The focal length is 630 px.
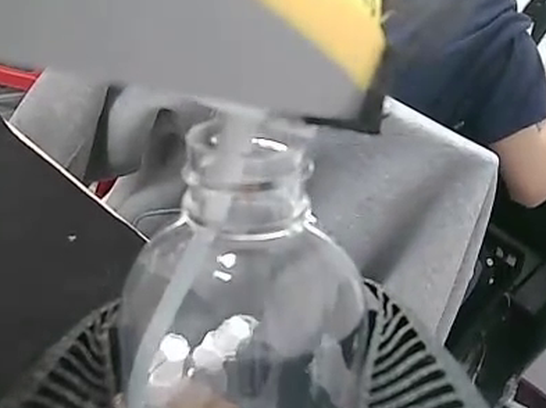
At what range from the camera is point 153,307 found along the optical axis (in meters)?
0.107

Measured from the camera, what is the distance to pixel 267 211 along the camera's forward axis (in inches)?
4.13

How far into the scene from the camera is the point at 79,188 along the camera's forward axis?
2.061 ft

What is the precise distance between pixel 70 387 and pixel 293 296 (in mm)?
38

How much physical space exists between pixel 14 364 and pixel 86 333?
379 mm

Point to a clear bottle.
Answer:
(246,336)

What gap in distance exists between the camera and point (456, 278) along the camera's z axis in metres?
0.741

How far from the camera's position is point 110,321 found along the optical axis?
11.5 cm

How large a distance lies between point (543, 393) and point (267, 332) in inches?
82.02

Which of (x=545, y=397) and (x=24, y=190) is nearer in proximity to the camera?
(x=24, y=190)

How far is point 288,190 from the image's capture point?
104 millimetres

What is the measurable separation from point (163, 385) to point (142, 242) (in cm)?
50.2

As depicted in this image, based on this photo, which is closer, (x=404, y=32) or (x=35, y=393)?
(x=35, y=393)

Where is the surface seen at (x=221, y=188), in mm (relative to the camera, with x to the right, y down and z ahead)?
(-9, -3, 105)

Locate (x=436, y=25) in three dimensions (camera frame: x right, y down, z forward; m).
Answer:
(0.258, -0.282, 0.985)

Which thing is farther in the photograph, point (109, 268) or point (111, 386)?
point (109, 268)

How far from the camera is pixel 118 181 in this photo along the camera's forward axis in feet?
3.029

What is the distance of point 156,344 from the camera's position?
0.107 m
